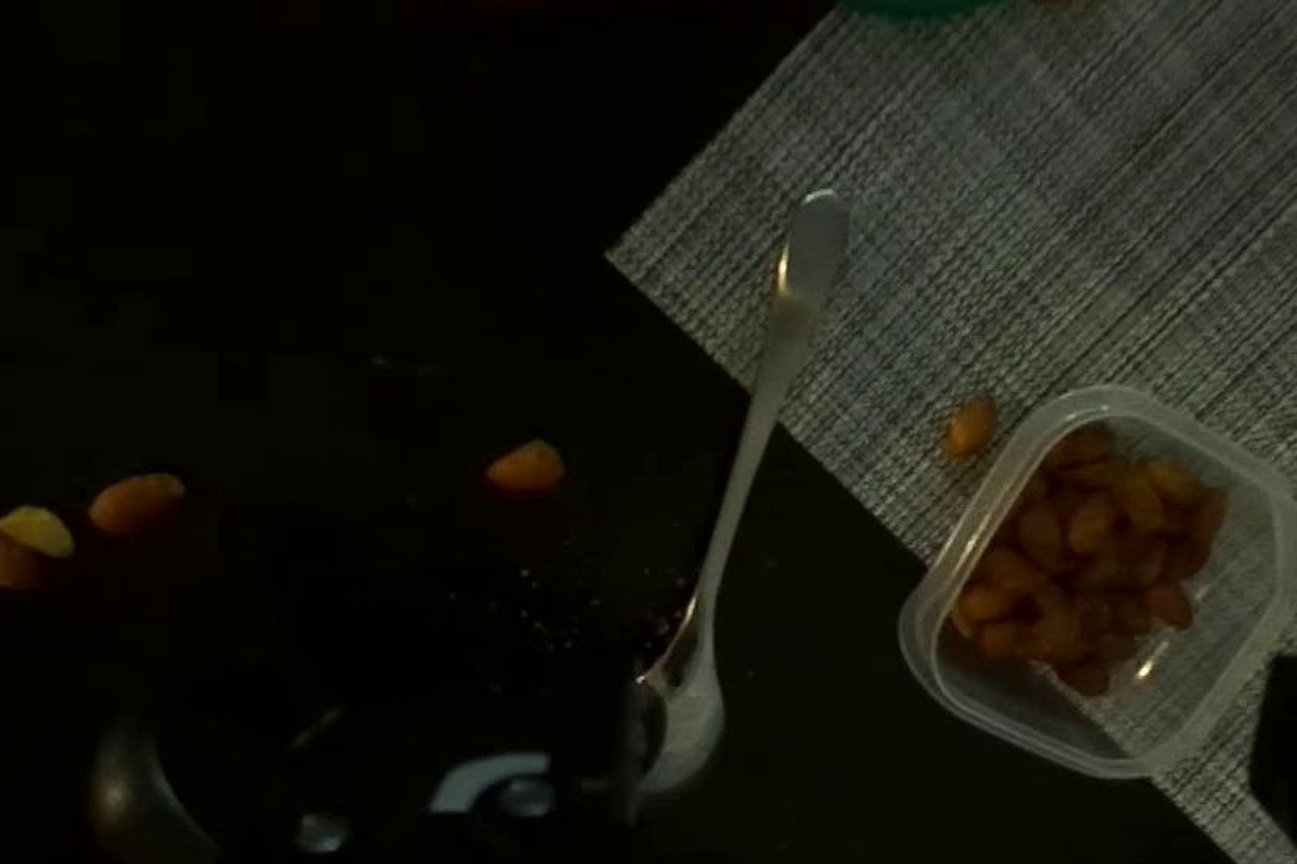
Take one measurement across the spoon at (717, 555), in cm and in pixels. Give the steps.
Actual size ~ 16.2 cm
Opposite edges: (657, 791), (812, 192)
Size in the image = sqrt((812 - 657)**2 + (791 - 192)**2) = 619 px
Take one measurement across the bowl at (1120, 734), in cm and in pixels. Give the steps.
Actual size ~ 9.6 cm
Opposite edges: (1017, 744), (1209, 432)
Size in the image = sqrt((1209 - 1017)**2 + (744 - 432)**2) = 366 px
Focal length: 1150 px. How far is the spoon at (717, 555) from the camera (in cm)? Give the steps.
Distance = focal length * actual size / size in the image = 1150 * 16.2 / 619 = 30.1 cm
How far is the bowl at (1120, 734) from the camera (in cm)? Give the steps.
Distance = focal length * actual size / size in the image = 1150 * 9.6 / 366 = 30.2 cm
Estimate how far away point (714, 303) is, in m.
0.275
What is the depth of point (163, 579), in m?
0.284
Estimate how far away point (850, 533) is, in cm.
30.2
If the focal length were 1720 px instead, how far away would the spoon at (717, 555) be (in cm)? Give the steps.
Distance = focal length * actual size / size in the image = 1720 * 16.2 / 619 = 45.0 cm
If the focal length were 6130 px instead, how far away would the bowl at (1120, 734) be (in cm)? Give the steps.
Distance = focal length * actual size / size in the image = 6130 * 9.6 / 366 = 160.8 cm
